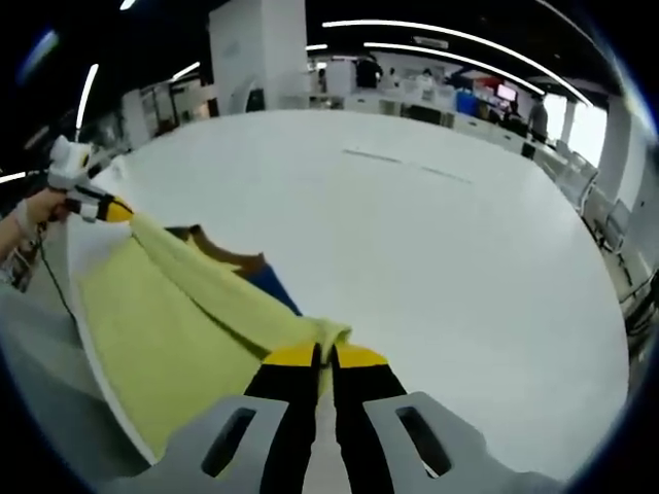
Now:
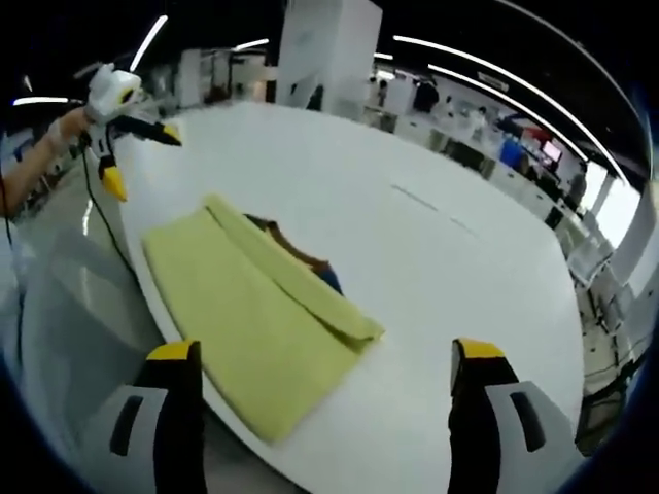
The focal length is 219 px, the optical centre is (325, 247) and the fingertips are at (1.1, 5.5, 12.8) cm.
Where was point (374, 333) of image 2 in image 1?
[324, 338]
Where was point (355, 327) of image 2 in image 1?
[287, 337]
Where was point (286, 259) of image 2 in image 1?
[203, 266]
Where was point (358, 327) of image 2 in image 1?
[293, 336]
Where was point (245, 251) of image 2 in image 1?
[162, 270]
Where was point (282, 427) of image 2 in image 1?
out of view
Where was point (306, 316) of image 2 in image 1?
[221, 333]
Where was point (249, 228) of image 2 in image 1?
[167, 242]
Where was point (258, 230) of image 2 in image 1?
[178, 240]
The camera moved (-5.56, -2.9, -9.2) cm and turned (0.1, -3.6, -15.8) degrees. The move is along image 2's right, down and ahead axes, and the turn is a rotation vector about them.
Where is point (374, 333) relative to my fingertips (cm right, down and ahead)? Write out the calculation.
Same point in image 1: (324, 338)
Lens distortion: small
Corrected for the turn = (324, 338) rotated by (-0.1, 3.6, 15.8) degrees = (313, 336)
Disparity in x = 313 - 374 = -61 px
Pixels from centre = 313 - 325 = -12 px
Depth = (focal length * move right - pixels from centre * move ahead) / disparity = (219 * (-5.56) - (-12) * (-9.2)) / (-61) = (-1217.64 - 110.4) / (-61) = -1328.04 / (-61) = 21.8 cm
Right of the camera: about 5.2 cm
Down from the camera: about 9.3 cm
Offset = (right, down, depth) - fingertips = (5.2, 9.3, 21.8) - (1.1, 5.5, 12.8) = (4.1, 3.8, 9.0) cm
If I closed now, would that point be between the fingertips? no
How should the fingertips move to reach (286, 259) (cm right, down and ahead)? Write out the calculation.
Same point in image 1: (203, 266)
Lens distortion: too large to triangulate
Estimated depth: about 29.6 cm
Right of the camera = (x - centre x) * depth / focal length = (286 - 325) * 29.6 / 219 = -5.3 cm
Down from the camera = (y - centre y) * depth / focal length = (259 - 247) * 29.6 / 219 = 1.6 cm
Offset = (right, down, depth) - fingertips = (-5.3, 1.6, 29.6) - (1.1, 5.5, 12.8) = (-6.4, -3.9, 16.8) cm
If I closed now, would that point be between the fingertips? no
